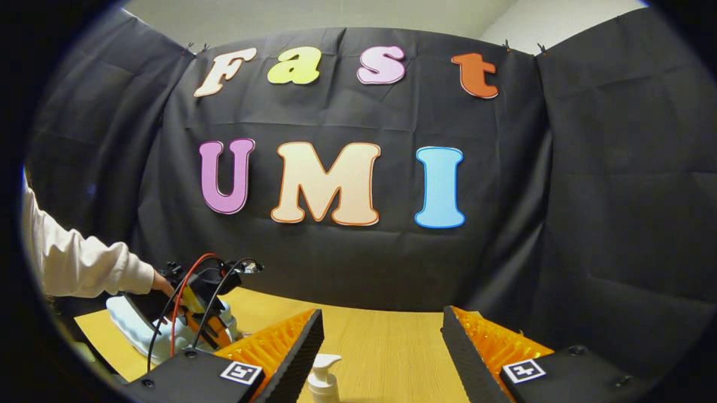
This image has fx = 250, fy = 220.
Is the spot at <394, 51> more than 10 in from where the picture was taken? yes
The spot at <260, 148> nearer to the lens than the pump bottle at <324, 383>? no
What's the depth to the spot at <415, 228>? 31.2 in
